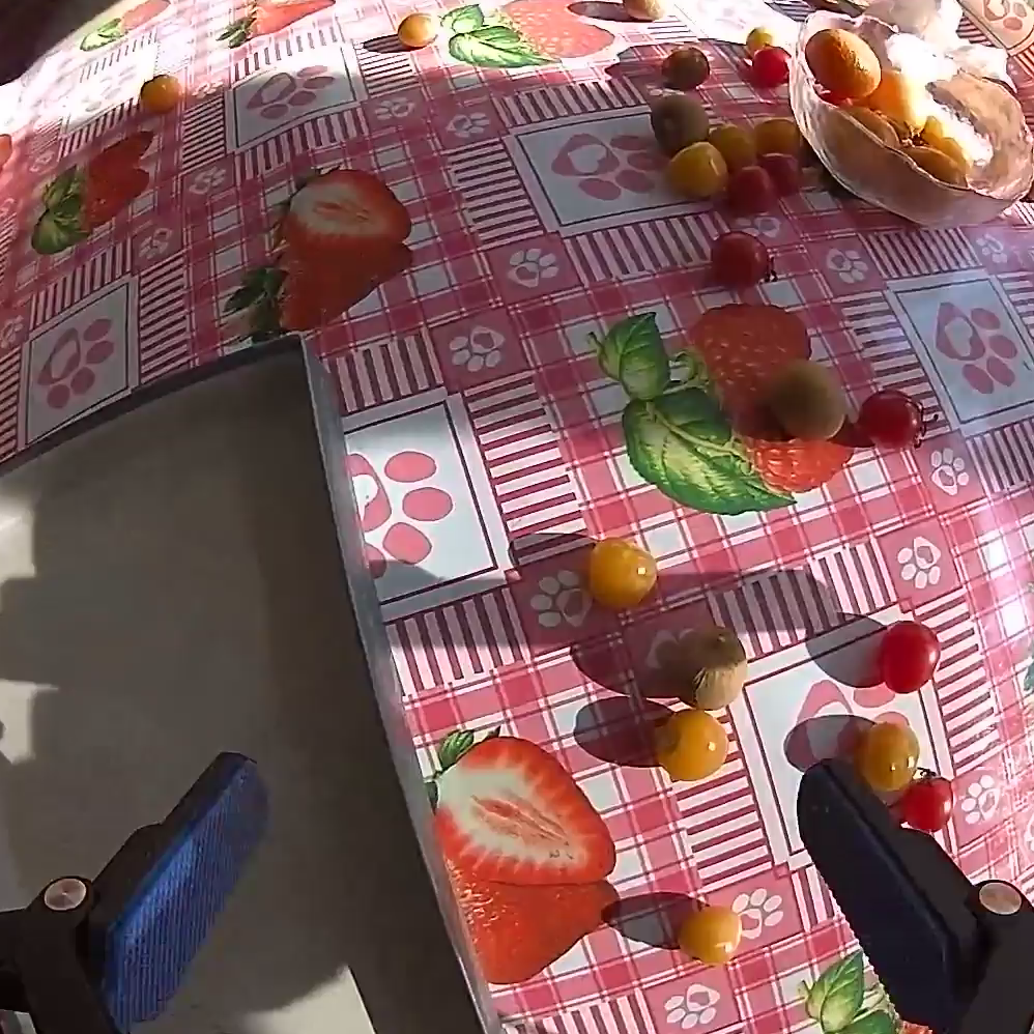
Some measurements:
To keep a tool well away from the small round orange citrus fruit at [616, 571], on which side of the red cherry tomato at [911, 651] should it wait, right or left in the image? right
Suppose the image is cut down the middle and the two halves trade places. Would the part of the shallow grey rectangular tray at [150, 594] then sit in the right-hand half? yes
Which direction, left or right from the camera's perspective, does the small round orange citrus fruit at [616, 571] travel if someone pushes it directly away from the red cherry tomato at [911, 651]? left
